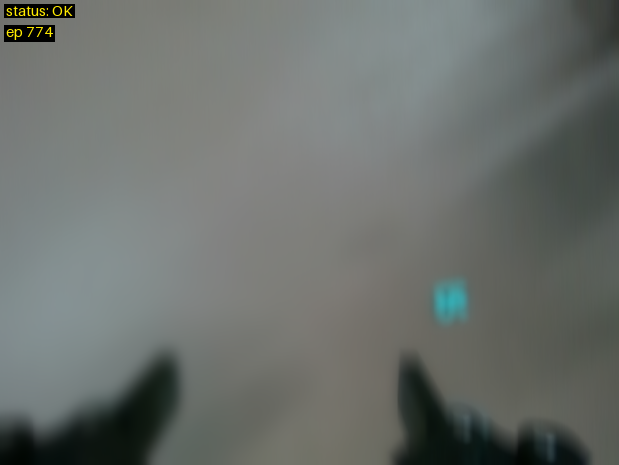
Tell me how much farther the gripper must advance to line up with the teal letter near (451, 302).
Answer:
23.3 cm
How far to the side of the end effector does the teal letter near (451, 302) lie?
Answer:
Right 15.8 cm
